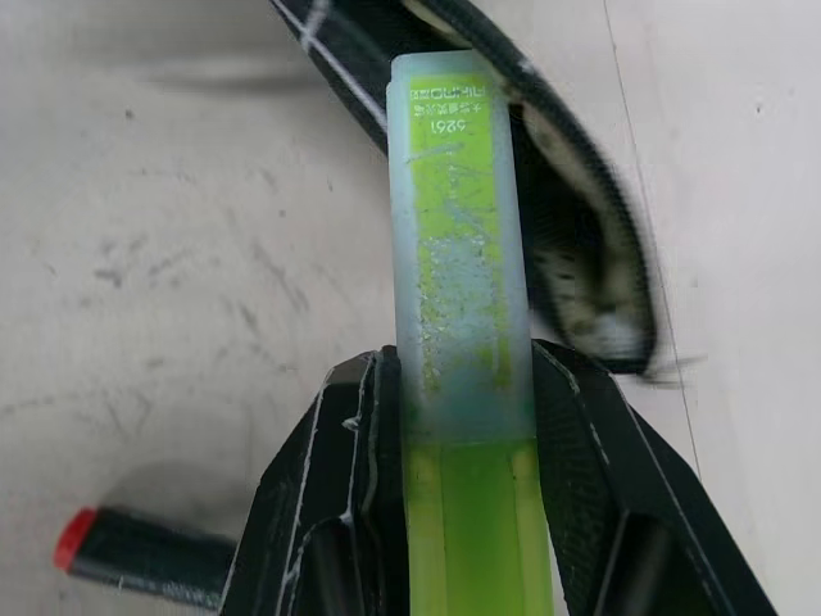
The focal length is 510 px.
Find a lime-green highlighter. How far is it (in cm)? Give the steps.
Position in the image: (477, 526)
Opposite edges: (397, 338), (528, 331)
Size in pixels = sqrt((528 - 397)^2 + (338 - 331)^2) = 131 px
True size: about 2.3 cm
Distance = focal length * true size / size in pixels = 510 * 2.3 / 131 = 9.0 cm
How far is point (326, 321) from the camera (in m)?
0.166
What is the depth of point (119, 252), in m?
0.153
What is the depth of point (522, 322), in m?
0.089
